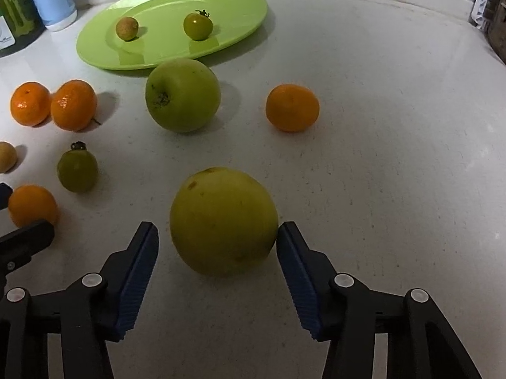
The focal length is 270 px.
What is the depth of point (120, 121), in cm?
20.6
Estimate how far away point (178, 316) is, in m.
0.12
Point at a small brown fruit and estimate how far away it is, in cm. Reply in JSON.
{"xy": [2, 158], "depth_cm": 17.5}
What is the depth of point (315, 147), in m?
0.17
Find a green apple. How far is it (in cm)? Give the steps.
Location: (182, 93)
Opposite edges: (146, 104), (219, 86)
Size in the image = sqrt((219 - 146)^2 + (104 - 86)^2) = 75 px
True size: about 4.8 cm
Distance from the camera = focal length * true size / size in the image = 270 * 4.8 / 75 = 17.3 cm
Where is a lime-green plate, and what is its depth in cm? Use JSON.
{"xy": [236, 9], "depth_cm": 28.1}
